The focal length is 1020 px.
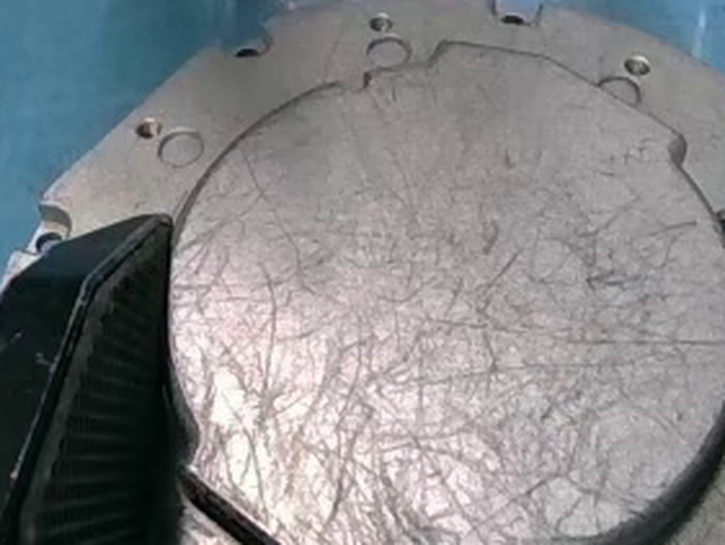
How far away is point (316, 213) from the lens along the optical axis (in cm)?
10.3

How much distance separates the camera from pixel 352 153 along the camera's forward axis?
10.7 centimetres

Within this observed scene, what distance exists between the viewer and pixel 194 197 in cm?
10.5

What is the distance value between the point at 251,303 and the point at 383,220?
0.016m

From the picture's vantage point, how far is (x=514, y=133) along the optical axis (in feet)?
0.356

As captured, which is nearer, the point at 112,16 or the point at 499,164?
the point at 499,164

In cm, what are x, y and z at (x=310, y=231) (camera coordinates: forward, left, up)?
(10.2, 0.5, 0.4)

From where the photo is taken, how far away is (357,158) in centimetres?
10.7

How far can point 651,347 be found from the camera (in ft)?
0.311

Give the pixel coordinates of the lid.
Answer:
(450, 321)

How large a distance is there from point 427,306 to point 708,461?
2.7 centimetres

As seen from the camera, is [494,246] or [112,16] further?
[112,16]

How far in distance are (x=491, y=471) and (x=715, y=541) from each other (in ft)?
0.065

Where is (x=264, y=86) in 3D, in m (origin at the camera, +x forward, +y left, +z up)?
(0.118, 0.011, 0.022)

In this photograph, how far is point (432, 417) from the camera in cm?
9.1

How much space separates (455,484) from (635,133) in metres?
0.044

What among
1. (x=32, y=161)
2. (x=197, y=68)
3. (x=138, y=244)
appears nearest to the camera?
(x=138, y=244)

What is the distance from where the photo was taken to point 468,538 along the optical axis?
8.4cm
